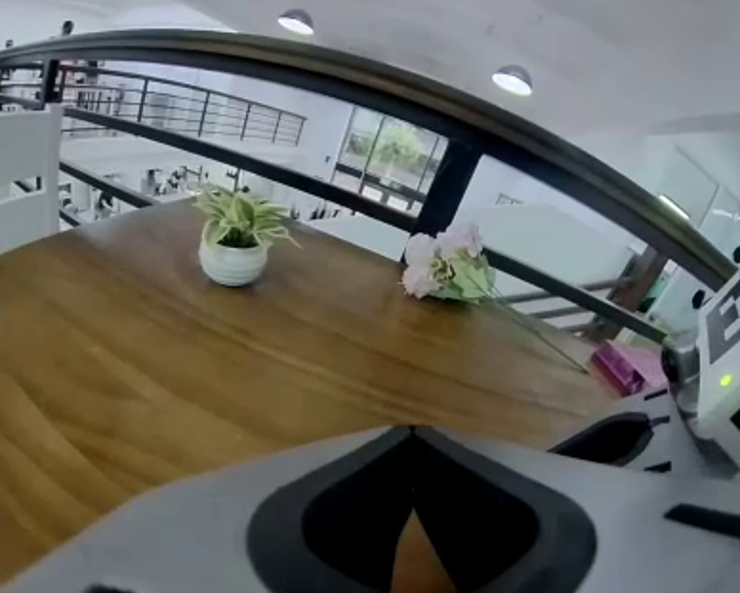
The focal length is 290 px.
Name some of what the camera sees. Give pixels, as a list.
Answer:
- table [86, 353]

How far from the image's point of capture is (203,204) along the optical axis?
23.2 cm

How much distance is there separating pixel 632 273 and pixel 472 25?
401.4 cm

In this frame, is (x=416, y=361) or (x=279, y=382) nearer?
(x=279, y=382)

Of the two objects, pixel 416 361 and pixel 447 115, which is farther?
pixel 447 115

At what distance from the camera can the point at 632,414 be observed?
0.114 metres

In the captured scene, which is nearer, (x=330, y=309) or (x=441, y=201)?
(x=330, y=309)

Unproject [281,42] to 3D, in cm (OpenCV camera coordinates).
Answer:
(-16.8, -43.8, 39.4)

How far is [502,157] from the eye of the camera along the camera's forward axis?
405mm

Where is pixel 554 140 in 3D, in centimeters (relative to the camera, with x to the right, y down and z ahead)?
(28.9, -25.2, 36.4)

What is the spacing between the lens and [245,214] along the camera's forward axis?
234 mm

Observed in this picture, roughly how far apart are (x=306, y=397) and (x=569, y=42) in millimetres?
4791

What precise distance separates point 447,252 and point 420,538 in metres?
0.289

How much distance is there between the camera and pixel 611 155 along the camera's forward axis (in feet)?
7.726

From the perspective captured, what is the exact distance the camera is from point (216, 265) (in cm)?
23.6

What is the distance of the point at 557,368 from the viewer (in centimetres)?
31.1

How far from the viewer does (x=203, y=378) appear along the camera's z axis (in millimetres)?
170

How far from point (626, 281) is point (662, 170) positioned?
1587mm
